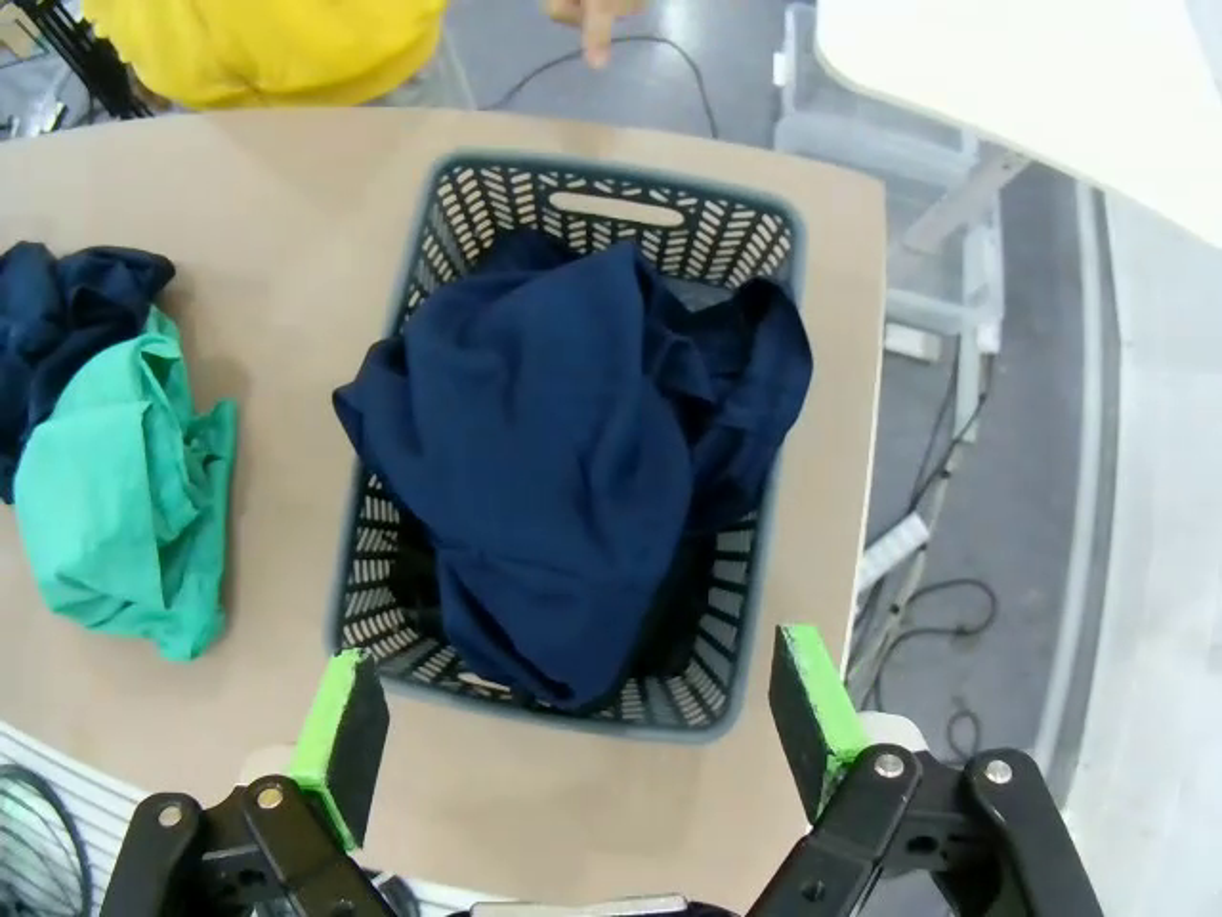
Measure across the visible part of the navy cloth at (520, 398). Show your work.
Actual size ≈ 18.3 cm
Edge pixels: (412, 316), (696, 532)
Size in the image = √((696 - 412)² + (532 - 316)²) = 357 px
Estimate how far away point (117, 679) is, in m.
0.454
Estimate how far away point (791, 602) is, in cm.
47.1
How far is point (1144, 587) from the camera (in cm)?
115.2
